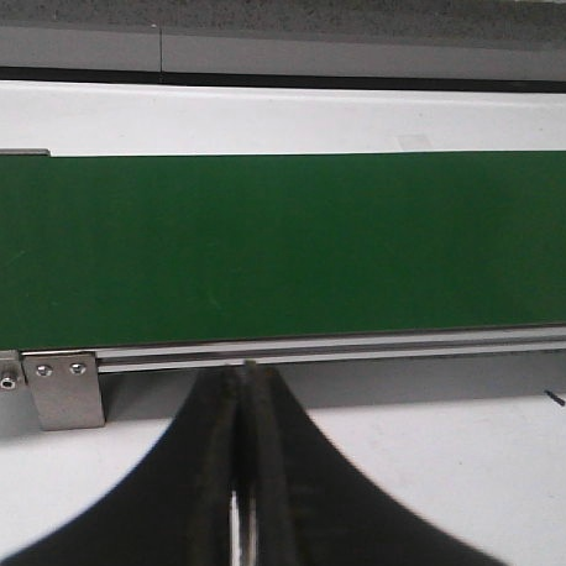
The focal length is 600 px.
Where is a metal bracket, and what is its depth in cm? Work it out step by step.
Pixel: (61, 380)
Endpoints: (32, 393), (100, 388)
Size in pixels = sqrt((100 - 32)^2 + (393 - 388)^2) = 68 px
Actual size: about 3.3 cm
Depth = focal length * actual size / size in pixels = 600 * 3.3 / 68 = 29.1 cm
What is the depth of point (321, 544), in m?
0.064
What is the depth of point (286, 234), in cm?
35.4
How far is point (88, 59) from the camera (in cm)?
56.8
